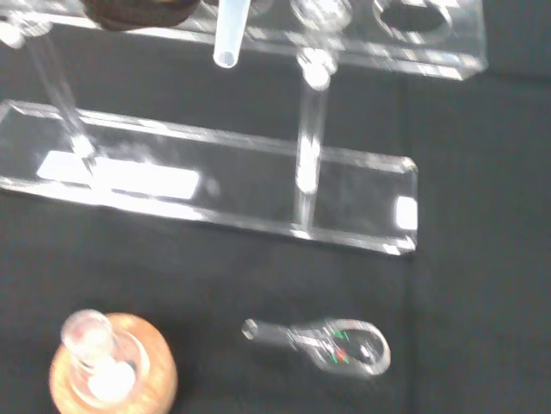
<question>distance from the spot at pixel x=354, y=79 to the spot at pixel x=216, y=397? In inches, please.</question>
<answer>Approx. 14.4 in.</answer>
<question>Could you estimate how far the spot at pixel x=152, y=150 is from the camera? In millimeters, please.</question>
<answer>Approx. 510 mm.</answer>
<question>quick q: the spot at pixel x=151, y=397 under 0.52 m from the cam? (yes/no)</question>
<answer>Yes.</answer>
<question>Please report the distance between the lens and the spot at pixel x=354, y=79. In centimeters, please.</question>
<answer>Approx. 58.0 cm.</answer>
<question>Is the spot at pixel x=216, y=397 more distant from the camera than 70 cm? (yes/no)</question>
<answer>No.</answer>
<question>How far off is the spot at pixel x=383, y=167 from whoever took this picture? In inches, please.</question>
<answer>Approx. 20.0 in.</answer>
